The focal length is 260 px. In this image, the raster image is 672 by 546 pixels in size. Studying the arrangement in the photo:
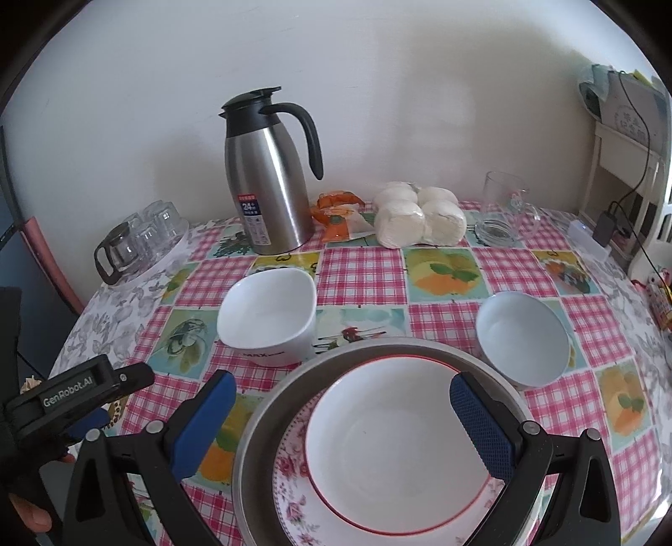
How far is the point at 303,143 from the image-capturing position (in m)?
0.480

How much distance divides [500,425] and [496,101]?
614 mm

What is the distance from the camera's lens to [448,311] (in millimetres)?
305

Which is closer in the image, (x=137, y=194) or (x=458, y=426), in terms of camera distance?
(x=458, y=426)

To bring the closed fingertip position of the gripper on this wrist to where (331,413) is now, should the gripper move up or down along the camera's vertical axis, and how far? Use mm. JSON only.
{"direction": "down", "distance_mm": 38}

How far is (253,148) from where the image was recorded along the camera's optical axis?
31.9cm

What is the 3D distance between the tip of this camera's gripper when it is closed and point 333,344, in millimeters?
166

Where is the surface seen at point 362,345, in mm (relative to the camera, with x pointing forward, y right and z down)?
(217, 19, 41)

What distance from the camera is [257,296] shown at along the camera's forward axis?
308 mm

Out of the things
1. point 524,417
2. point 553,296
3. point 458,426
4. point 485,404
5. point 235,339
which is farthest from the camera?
point 553,296

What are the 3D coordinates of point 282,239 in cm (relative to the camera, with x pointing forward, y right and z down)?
(42.0, -9.7, -9.6)

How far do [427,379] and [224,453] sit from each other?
21.1cm

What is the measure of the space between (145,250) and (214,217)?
0.700ft

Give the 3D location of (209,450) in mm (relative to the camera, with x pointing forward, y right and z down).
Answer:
(210, -138, 162)

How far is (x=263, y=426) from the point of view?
0.566 feet

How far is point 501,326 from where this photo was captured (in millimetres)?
242

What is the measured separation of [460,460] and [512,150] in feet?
2.029

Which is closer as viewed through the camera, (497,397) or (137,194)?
(497,397)

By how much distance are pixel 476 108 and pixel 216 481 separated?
2.426ft

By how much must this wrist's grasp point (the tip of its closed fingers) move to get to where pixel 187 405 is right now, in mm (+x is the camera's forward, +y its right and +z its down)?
(-53, -57, 3)

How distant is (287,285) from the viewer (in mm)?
305

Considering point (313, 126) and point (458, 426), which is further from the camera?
point (313, 126)

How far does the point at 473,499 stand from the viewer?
0.133m

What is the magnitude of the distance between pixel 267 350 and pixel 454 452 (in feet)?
0.621

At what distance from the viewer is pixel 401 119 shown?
0.428 meters

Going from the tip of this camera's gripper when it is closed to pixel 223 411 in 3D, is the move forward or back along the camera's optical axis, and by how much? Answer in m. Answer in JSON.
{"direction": "back", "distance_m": 0.038}

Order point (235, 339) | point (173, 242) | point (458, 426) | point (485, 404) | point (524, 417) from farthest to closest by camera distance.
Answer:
1. point (173, 242)
2. point (235, 339)
3. point (458, 426)
4. point (524, 417)
5. point (485, 404)
